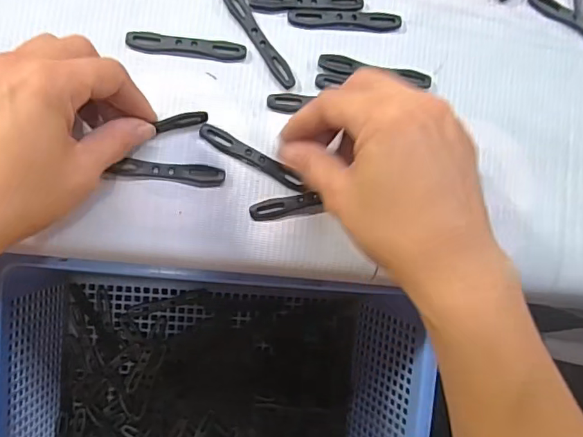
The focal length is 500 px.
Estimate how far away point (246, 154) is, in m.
0.281
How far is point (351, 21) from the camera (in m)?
0.295
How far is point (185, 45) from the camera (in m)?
0.283
